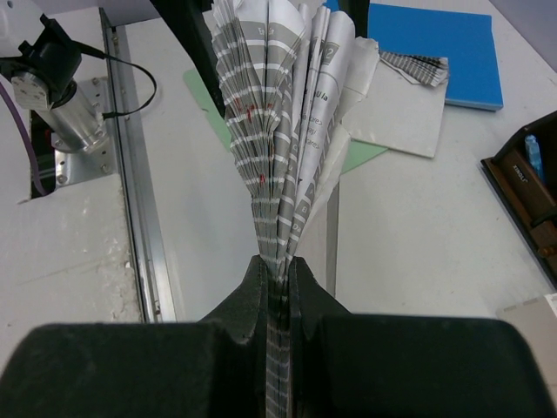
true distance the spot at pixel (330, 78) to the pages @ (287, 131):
1.2 inches
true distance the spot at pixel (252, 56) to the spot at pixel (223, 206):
14.2 inches
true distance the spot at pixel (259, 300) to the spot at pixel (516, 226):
19.1 inches
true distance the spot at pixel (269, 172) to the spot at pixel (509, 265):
17.2 inches
